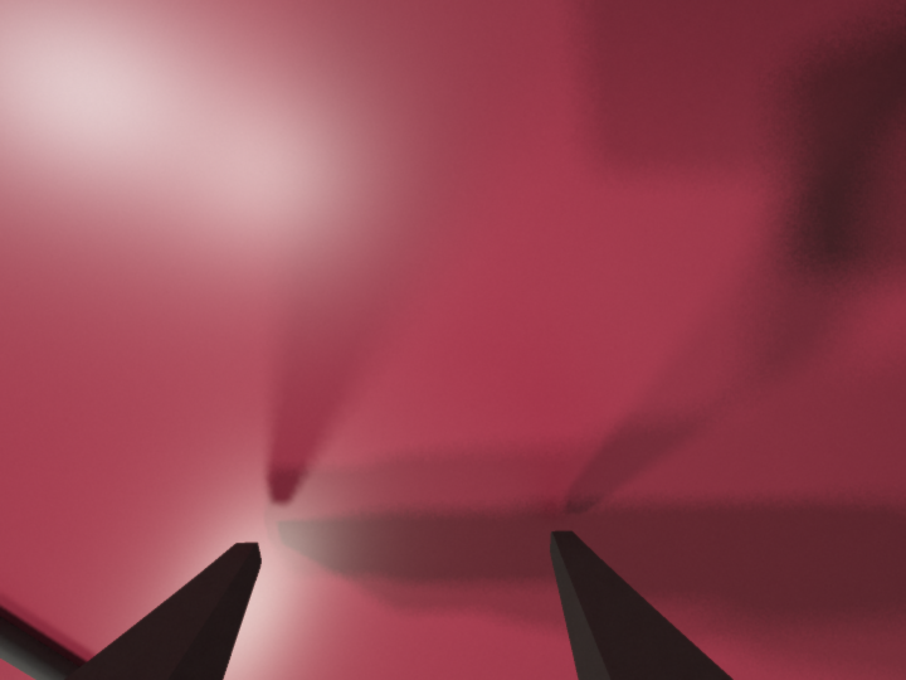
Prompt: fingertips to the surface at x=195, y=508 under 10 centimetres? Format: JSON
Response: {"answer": true}

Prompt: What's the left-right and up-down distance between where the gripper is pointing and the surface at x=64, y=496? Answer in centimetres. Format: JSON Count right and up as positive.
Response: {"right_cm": -8, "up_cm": 1}

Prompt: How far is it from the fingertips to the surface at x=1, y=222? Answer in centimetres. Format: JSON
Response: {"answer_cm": 10}

